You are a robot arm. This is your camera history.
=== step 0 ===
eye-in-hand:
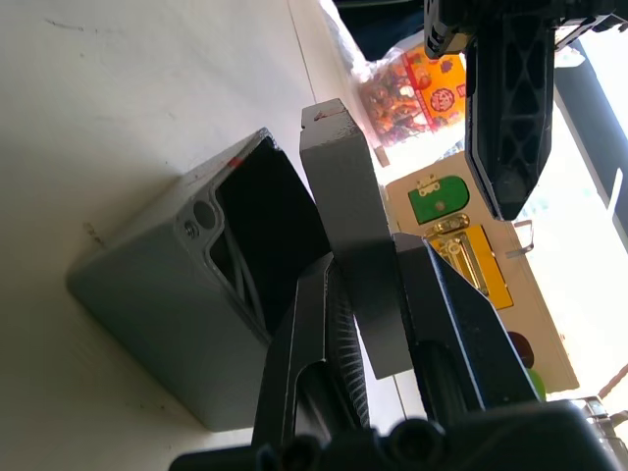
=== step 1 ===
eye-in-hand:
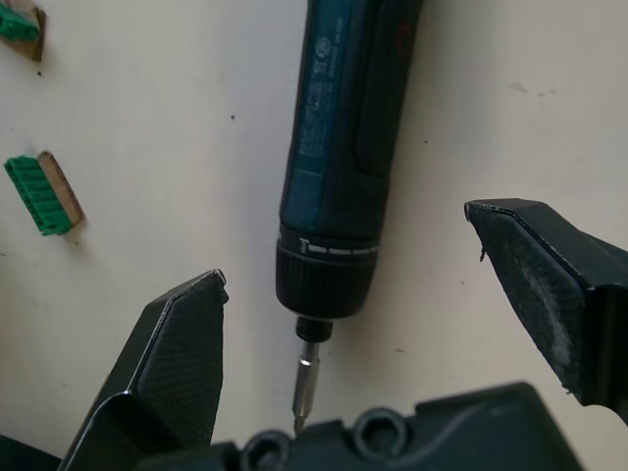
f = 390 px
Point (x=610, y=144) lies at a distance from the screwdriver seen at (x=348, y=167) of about 0.082m.
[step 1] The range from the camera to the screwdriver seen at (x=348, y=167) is 0.124m.
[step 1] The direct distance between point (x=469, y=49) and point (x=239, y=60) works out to 0.085m.
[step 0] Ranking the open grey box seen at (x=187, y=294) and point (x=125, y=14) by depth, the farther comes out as point (x=125, y=14).
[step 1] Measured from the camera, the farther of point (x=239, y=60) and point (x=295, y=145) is point (x=239, y=60).
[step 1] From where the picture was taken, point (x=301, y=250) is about 0.131m away.
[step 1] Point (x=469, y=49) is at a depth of 0.126m.
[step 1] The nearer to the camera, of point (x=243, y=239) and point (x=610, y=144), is point (x=610, y=144).
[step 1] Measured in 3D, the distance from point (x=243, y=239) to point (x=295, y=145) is 0.055m.
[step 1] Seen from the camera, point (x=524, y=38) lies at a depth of 0.121m.
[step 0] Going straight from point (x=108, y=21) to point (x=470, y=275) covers 0.420m.
